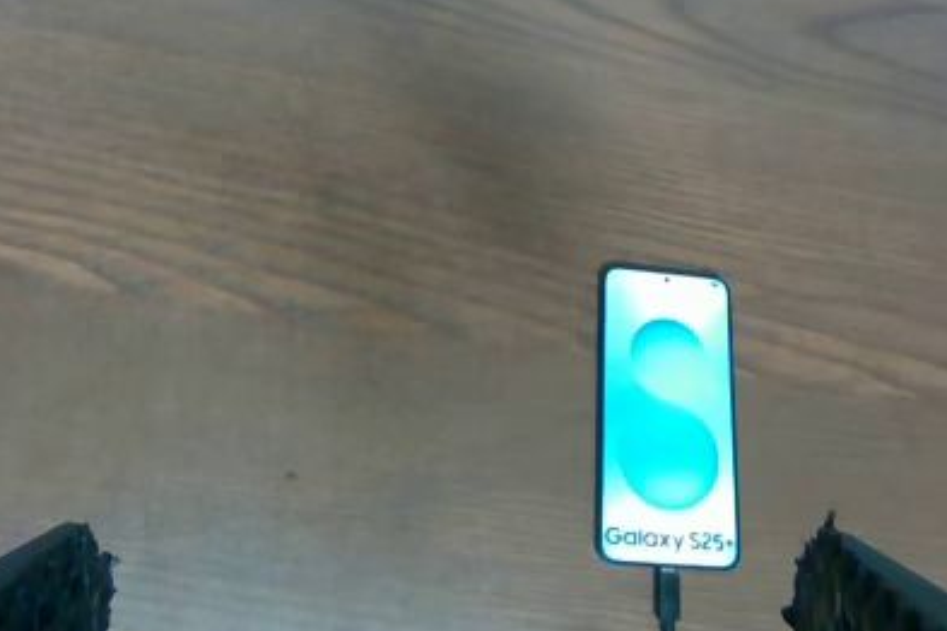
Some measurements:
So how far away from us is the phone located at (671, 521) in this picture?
The z-distance from the camera to the phone located at (671, 521) is 39.9 centimeters.
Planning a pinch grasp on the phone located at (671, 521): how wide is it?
The span of the phone located at (671, 521) from edge to edge is 7.4 centimeters.
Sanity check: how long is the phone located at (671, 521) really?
End to end, the phone located at (671, 521) spans about 15.6 centimeters.
